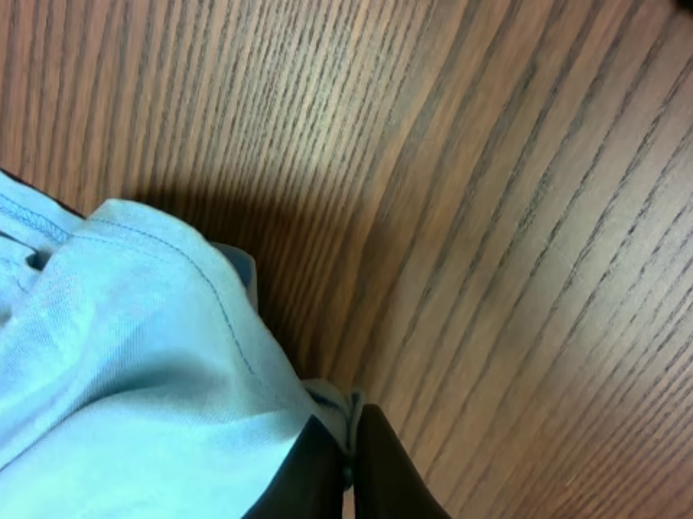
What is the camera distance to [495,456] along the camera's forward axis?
186mm

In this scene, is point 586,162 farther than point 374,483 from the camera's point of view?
Yes

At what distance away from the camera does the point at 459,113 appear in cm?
13.9

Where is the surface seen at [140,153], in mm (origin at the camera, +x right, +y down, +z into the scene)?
(-71, -36, 160)

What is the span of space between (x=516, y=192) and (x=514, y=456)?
10.7 centimetres

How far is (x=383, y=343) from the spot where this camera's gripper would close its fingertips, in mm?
80

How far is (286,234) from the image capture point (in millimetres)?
163

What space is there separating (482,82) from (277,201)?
0.243 feet

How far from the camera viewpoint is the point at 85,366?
0.538ft

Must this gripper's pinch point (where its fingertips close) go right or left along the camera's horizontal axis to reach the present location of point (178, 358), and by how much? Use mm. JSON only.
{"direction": "left", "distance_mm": 56}

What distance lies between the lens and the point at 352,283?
0.166m

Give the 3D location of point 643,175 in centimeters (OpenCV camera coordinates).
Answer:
(8.8, -2.5, 13.7)

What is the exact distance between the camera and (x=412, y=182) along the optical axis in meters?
0.149

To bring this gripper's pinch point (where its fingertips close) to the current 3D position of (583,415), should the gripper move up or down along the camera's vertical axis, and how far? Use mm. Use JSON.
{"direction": "down", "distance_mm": 24}

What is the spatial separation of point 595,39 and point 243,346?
13.4 centimetres

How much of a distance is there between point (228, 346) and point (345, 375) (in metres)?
0.053

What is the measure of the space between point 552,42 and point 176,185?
0.411 ft

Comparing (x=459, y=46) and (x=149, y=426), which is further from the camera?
(x=149, y=426)

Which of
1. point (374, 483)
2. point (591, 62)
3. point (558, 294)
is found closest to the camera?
point (374, 483)

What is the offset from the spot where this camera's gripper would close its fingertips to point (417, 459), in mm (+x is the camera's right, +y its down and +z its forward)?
(30, 48, 98)

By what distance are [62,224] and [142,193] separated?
0.035m

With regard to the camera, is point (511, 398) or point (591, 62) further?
point (511, 398)

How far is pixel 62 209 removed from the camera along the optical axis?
6.79 inches

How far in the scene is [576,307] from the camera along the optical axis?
0.514ft

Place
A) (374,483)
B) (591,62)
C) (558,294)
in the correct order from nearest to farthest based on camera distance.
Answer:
1. (374,483)
2. (591,62)
3. (558,294)

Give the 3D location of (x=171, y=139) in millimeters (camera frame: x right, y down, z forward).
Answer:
(-59, -40, 156)

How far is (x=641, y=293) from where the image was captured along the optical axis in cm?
15.1
